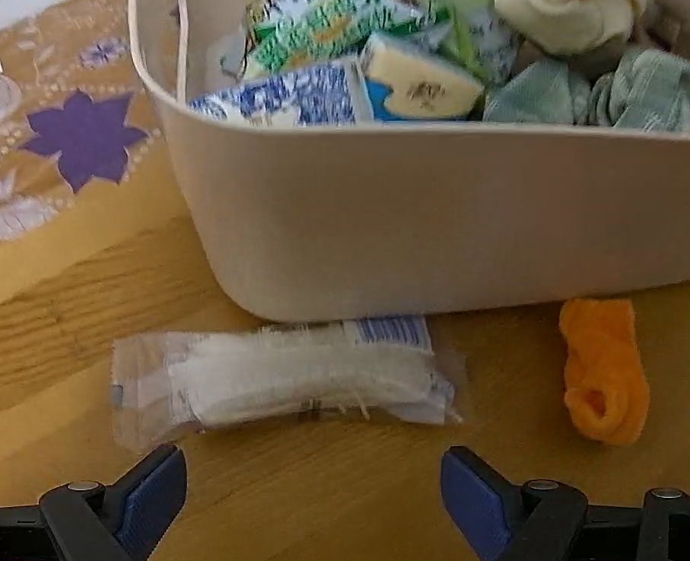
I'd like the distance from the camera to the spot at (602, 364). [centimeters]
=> 19.7 cm.
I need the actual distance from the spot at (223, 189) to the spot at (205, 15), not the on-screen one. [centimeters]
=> 16.9 cm.
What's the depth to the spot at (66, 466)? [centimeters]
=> 18.9 cm.
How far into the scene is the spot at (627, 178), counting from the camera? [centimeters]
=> 14.5 cm.
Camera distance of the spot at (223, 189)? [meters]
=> 0.139 m.
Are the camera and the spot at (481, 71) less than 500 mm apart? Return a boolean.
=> True
